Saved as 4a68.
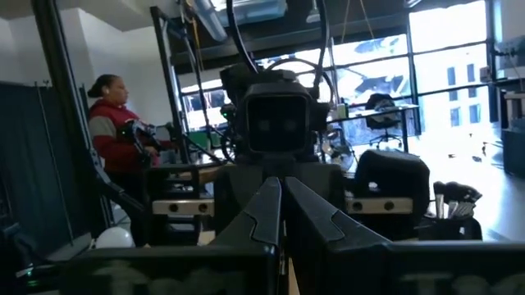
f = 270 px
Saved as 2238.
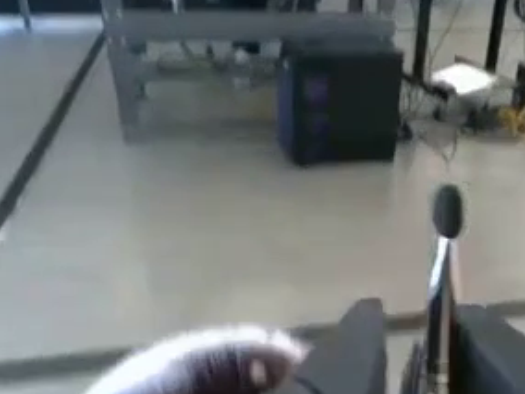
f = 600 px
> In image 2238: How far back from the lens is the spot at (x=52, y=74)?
approx. 355.9cm
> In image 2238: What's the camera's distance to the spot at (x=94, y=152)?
approx. 265.1cm
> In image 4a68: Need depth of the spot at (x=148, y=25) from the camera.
approx. 368.8cm
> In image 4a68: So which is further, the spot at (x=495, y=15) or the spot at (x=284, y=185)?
the spot at (x=495, y=15)
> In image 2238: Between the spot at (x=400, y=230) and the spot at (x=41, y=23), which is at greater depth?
the spot at (x=41, y=23)
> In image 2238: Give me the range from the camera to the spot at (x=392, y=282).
approx. 175.6cm
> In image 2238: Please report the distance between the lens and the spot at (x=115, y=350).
approx. 157.6cm
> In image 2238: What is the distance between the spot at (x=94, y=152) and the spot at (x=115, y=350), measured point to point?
approx. 125.5cm
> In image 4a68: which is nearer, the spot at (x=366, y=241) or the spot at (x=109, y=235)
the spot at (x=366, y=241)
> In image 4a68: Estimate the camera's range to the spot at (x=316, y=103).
approx. 18.4cm
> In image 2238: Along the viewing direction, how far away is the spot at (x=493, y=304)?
approx. 164.9cm
